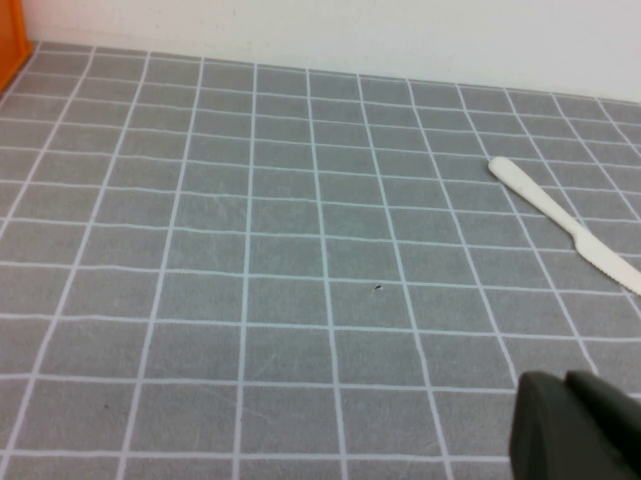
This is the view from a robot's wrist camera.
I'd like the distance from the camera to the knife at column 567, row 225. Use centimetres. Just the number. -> 44.7
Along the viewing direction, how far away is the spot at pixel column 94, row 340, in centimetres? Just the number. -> 31.8
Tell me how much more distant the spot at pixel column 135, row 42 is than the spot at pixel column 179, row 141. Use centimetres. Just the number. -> 9.5
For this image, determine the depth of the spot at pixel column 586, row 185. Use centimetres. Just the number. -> 49.7
